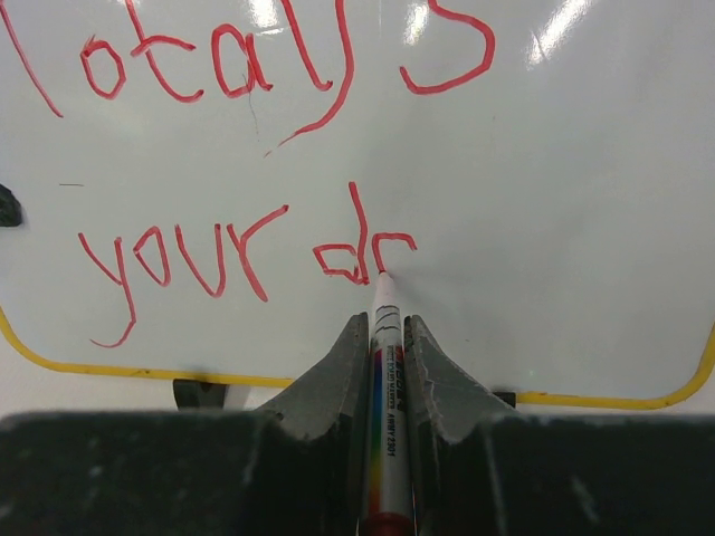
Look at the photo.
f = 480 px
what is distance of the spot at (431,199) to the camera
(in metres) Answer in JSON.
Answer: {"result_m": 0.191}
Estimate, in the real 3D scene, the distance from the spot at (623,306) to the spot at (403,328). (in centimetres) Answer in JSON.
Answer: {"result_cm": 11.2}
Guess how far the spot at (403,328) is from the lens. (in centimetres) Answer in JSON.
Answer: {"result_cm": 14.8}
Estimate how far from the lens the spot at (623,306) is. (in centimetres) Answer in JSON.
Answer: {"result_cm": 19.8}
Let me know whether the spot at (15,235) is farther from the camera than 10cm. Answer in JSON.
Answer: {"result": true}
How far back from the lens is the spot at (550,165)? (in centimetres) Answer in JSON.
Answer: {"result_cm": 17.6}
